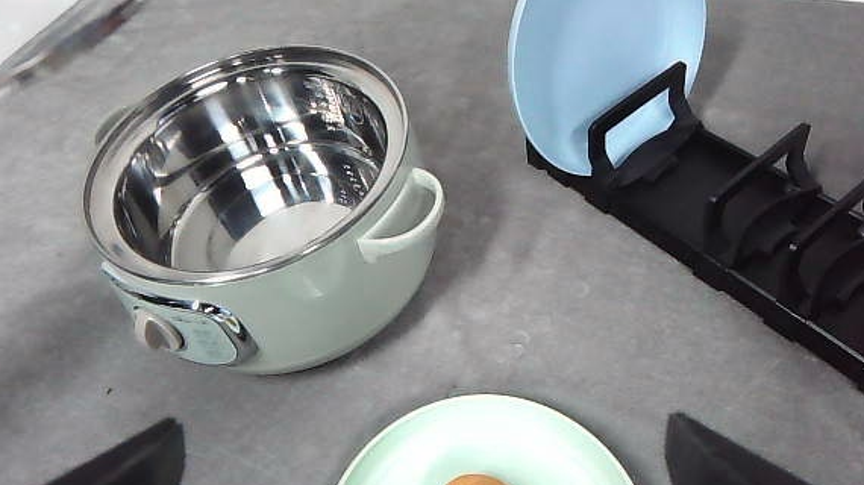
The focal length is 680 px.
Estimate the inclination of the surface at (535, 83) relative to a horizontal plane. 76 degrees
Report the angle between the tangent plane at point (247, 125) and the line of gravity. 22 degrees
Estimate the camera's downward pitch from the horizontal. 50 degrees
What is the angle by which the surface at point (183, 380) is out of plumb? 90 degrees
